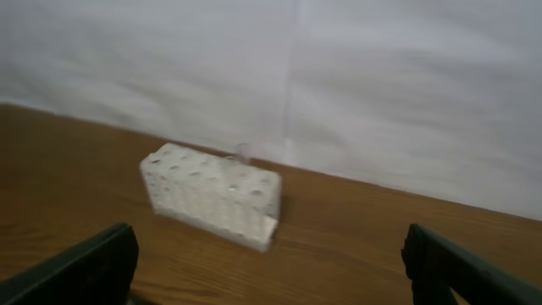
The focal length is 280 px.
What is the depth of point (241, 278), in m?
0.337
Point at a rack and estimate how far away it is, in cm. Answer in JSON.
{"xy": [212, 199], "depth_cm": 34.8}
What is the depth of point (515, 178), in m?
0.405
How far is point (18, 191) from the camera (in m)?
0.446
